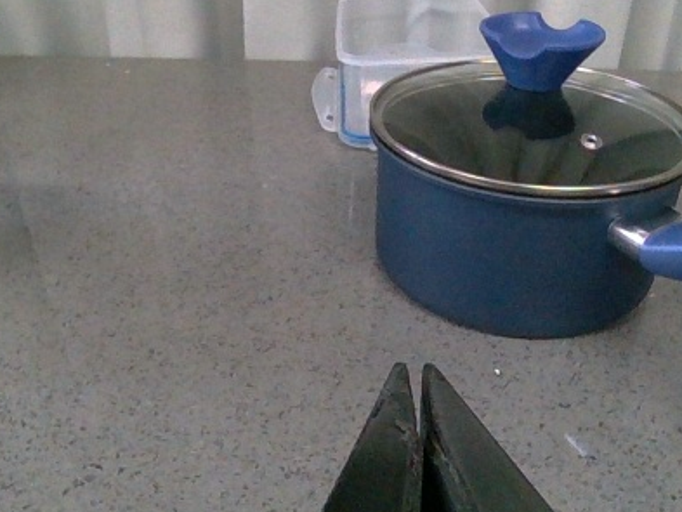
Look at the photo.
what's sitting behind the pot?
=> a clear plastic container is just behind the pot.
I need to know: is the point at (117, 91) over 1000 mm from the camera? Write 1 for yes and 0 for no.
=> 0
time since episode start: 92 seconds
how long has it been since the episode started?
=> 92 seconds
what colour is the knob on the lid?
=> the knob on the lid is blue.
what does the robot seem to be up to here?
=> it looks like the gripper is working around cookware on a counter, maybe about to handle the pot or its lid.
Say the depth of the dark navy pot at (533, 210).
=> 288 mm.
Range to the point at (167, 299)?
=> 366 mm.
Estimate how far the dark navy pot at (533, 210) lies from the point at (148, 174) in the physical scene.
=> 300 mm.
